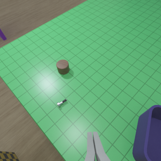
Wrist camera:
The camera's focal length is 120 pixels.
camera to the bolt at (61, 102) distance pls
Its depth is about 0.294 meters.
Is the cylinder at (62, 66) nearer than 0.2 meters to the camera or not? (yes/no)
No
